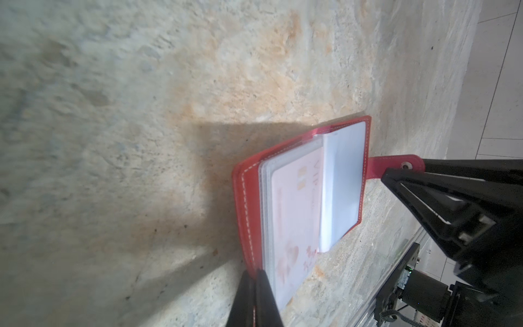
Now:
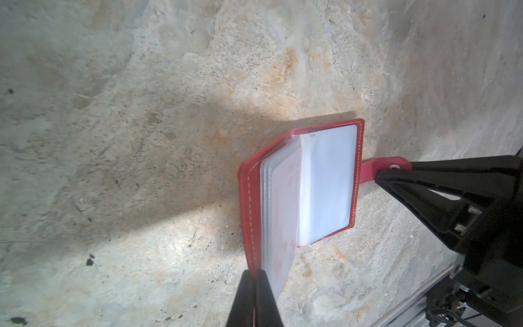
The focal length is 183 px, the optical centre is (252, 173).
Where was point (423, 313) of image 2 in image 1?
[372, 314]
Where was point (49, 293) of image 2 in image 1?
out of view
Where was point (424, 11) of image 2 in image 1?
[402, 24]
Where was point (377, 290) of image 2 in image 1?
[344, 303]
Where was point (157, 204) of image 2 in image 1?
[60, 229]
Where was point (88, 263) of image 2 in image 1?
out of view
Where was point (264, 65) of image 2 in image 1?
[263, 22]
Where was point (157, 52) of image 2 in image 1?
out of view
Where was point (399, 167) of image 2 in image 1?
moved
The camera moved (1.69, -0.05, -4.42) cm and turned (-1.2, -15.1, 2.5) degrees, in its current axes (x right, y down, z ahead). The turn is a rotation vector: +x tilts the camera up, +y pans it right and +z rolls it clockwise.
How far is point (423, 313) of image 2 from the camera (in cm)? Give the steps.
In image 1: (372, 314)
Lens distortion: small, but non-square pixels can throw off triangulation
Depth by eye ≈ 31.3 cm
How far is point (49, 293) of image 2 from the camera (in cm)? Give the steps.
In image 1: out of view, so can't triangulate
Depth by eye ≈ 10.5 cm
